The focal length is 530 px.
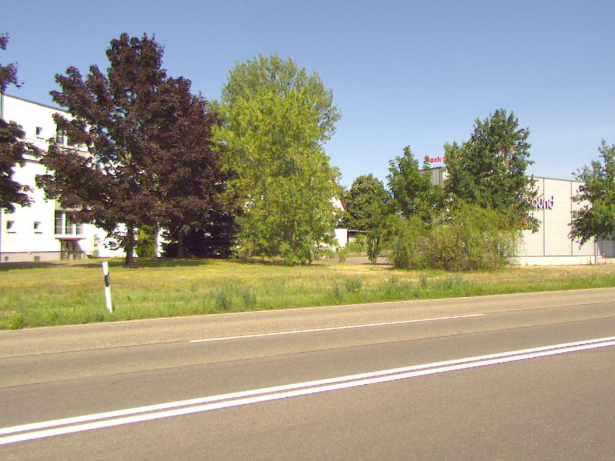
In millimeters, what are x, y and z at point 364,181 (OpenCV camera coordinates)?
(8381, -6920, 78152)

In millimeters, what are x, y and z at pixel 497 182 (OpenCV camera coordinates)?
(10430, -2519, 29046)

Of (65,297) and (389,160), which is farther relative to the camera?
(389,160)

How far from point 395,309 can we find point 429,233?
13.9 m

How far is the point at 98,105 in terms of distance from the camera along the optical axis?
852 inches

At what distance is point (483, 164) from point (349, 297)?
19834 mm

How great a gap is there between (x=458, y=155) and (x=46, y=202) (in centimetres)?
2553

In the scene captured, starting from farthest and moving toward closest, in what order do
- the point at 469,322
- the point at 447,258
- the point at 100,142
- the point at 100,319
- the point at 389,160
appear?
the point at 389,160 > the point at 447,258 > the point at 100,142 > the point at 100,319 > the point at 469,322

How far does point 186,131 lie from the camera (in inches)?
928

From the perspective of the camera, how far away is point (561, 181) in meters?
60.5

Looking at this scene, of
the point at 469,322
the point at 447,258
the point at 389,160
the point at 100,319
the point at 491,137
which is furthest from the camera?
the point at 389,160

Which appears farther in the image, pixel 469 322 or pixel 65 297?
pixel 65 297

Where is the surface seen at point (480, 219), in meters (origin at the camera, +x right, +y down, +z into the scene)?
(8.11, -0.50, 24.89)

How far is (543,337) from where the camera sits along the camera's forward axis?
7386 mm

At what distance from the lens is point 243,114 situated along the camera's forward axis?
26655 millimetres

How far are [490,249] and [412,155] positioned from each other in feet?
40.2

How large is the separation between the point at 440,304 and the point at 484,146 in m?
21.8

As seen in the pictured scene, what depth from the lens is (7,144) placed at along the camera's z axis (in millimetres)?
20438

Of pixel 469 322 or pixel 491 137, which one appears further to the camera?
pixel 491 137

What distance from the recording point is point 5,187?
2079 centimetres

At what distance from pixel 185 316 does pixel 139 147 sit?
1371 cm

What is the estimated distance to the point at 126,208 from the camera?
75.1 feet

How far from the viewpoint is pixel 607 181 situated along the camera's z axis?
36525 mm
